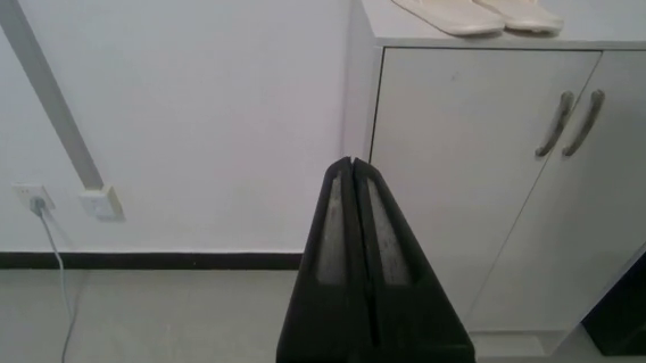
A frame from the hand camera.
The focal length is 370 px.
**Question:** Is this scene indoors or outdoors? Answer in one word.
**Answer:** Indoors

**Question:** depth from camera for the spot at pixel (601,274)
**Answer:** 23.1 in

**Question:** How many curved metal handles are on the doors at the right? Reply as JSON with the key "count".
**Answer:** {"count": 2}

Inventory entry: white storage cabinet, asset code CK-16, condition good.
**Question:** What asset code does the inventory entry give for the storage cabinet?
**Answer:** The asset code given for the storage cabinet is CK-16.

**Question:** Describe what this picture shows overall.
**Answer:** A black gripper with its fingers closed points into a plain room with a white wall and a pale floor. A white cabinet stands on the right with pale, flat objects on top, and a cable is plugged in at a wall socket on the left.

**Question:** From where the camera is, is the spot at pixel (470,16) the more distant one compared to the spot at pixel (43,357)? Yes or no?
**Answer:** no

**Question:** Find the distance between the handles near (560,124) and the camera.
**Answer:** 15.6 in

